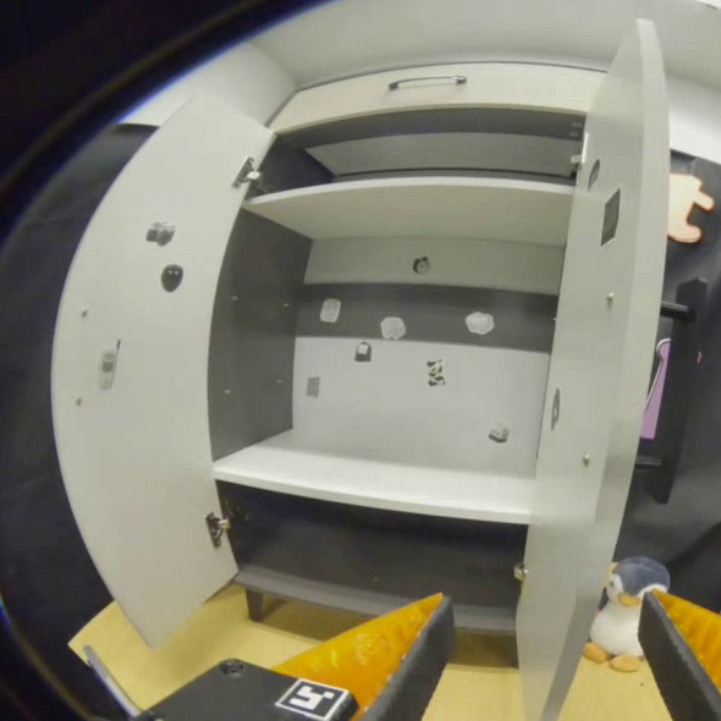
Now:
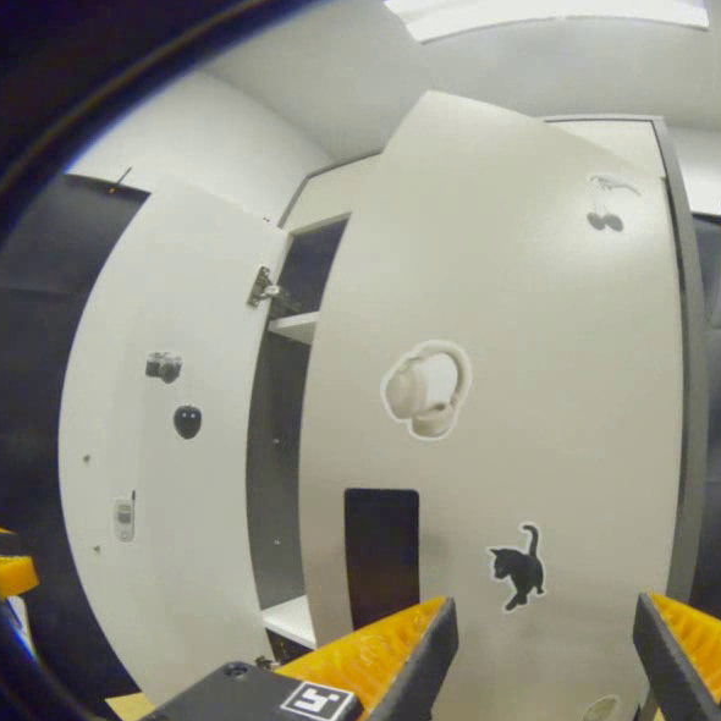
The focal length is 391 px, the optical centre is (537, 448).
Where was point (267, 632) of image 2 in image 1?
[216, 482]
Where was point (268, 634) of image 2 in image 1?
[217, 484]
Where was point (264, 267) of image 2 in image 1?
[250, 157]
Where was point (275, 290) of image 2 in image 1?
[255, 175]
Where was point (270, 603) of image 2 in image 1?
[222, 454]
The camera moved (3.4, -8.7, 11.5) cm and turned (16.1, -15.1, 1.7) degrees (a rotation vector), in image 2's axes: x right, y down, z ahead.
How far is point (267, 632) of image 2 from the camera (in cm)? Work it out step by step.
Match in image 1: (216, 482)
Lens distortion: too large to triangulate
Estimated depth ~ 39.7 cm
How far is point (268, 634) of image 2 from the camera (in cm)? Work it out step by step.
Match in image 1: (217, 484)
Lens distortion: too large to triangulate
Estimated depth ~ 39.9 cm
